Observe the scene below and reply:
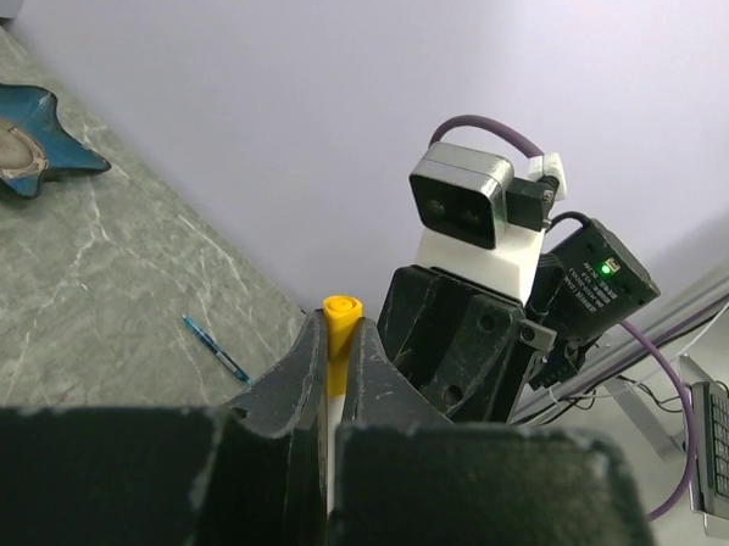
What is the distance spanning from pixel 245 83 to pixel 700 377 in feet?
2.372

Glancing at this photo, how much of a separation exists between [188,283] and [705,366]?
820 millimetres

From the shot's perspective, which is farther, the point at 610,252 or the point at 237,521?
the point at 610,252

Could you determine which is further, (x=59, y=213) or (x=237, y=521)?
(x=59, y=213)

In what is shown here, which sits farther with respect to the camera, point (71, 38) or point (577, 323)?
point (71, 38)

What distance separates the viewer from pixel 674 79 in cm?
60.7

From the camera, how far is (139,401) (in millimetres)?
454

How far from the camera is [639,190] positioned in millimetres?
661

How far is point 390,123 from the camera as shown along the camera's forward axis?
68.4cm

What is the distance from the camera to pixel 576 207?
2.241 ft

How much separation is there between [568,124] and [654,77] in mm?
115

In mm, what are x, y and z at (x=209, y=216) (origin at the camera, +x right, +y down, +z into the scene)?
(-256, -93, 786)

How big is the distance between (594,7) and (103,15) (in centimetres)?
68.9

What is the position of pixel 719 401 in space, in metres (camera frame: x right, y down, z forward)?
(0.426, 0.154, 0.565)

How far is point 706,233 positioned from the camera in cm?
66.6

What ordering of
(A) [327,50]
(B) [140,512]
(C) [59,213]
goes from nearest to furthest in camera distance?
(B) [140,512]
(C) [59,213]
(A) [327,50]

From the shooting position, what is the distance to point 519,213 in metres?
0.210

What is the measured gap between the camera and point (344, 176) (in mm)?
723

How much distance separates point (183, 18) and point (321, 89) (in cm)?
22.4

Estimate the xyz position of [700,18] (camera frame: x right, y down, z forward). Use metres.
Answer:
(0.415, -0.315, 0.581)

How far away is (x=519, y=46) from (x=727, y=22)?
0.806 ft

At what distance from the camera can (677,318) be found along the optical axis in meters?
0.660

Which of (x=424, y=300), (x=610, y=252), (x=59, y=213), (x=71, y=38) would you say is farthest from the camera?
(x=71, y=38)
